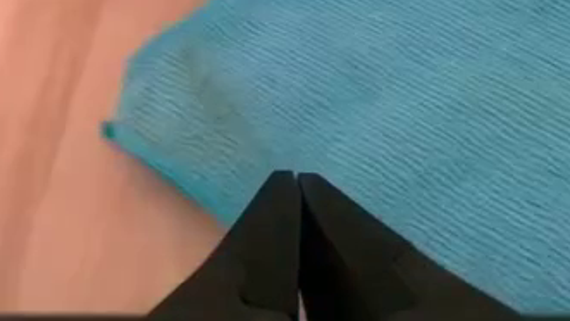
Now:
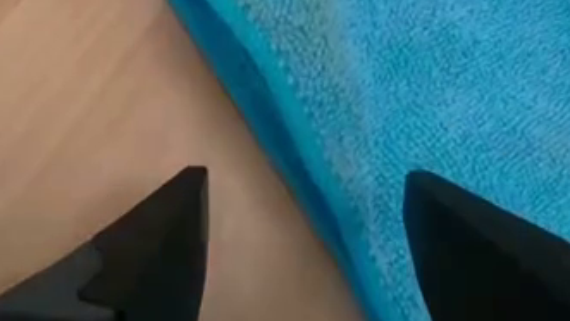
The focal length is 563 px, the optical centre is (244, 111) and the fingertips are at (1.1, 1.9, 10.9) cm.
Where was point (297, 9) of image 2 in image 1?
[192, 125]
